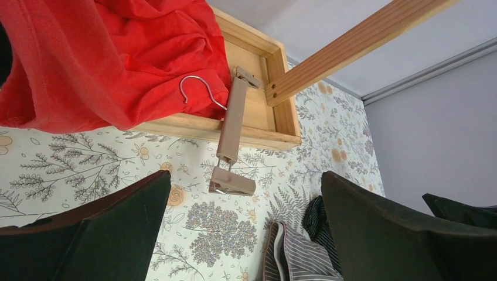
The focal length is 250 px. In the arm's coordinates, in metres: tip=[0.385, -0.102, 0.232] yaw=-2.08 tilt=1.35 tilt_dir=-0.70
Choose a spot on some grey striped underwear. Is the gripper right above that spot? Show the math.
Grey striped underwear: at (297, 261)
Where the gripper would land: (128, 214)
Error right in the image ≈ 0.274 m
Error up in the image ≈ -0.058 m
Image right, in the arm's axes = (cos(yaw), sin(yaw)) = (cos(-2.08), sin(-2.08)) = (-0.487, -0.873)
Image up, in the arm's axes = (-sin(yaw), cos(yaw)) = (0.873, -0.487)
Move = error right × image right + error up × image up = 0.274 × (-0.487, -0.873) + (-0.058) × (0.873, -0.487) = (-0.184, -0.211) m
New position = tip + move = (0.385, -0.102) + (-0.184, -0.211) = (0.201, -0.313) m
Distance to move = √((-0.184)² + (-0.211)²) = 0.280 m
Lined up (within 0.02 m)? 0.280 ≥ 0.02, so no
